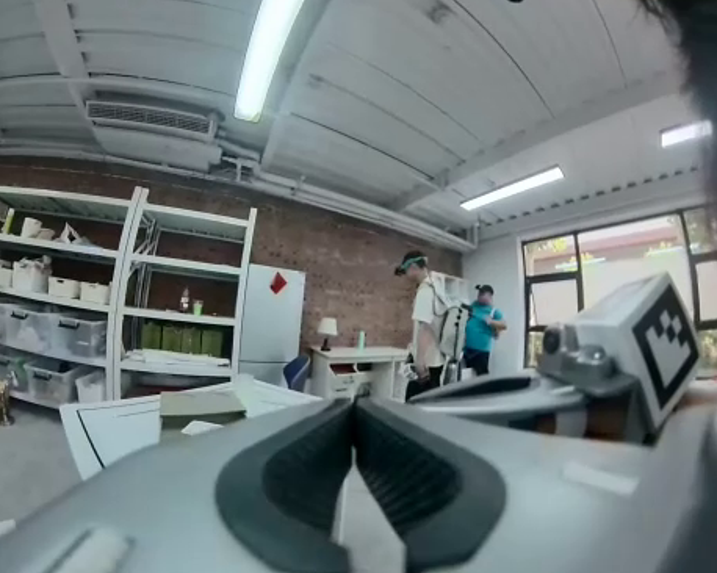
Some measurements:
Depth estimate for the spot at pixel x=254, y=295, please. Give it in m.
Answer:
Roughly 1.907m.
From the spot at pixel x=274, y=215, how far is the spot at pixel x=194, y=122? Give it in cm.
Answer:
Best guess: 131.5cm.
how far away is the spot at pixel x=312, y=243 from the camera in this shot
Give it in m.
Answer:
The depth is 2.877m.
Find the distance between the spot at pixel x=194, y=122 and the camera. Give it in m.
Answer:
Its depth is about 1.568m.
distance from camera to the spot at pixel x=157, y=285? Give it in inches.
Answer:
Roughly 75.8in from the viewpoint.
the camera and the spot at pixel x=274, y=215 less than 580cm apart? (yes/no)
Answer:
yes
